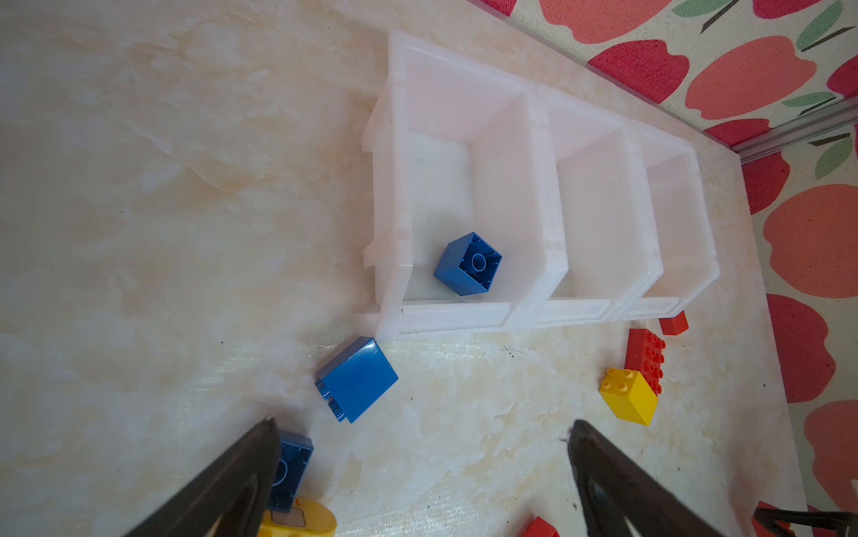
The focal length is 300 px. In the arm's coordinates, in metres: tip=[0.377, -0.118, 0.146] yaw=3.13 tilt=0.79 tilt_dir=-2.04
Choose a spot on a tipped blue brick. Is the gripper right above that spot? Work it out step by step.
Tipped blue brick: at (357, 379)
Going straight down, the gripper lands at: (350, 387)
Error right in the picture ~ 0.004 m
Error up in the picture ~ 0.004 m
Picture right, in the arm's axes = (cos(yaw), sin(yaw)) = (cos(3.13), sin(3.13)) = (-1.000, 0.012)
Picture up, in the arm's axes = (-sin(yaw), cos(yaw)) = (-0.012, -1.000)
Move = error right * picture right + error up * picture up = 0.004 * (-1.000, 0.012) + 0.004 * (-0.012, -1.000) = (-0.004, -0.004) m
Goal = tip + move = (0.377, -0.118) + (-0.004, -0.004) = (0.373, -0.122) m
Distance to move = sqrt((-0.004)**2 + (-0.004)**2) = 0.006 m
Lined up (within 0.02 m)? 0.006 < 0.02, so yes
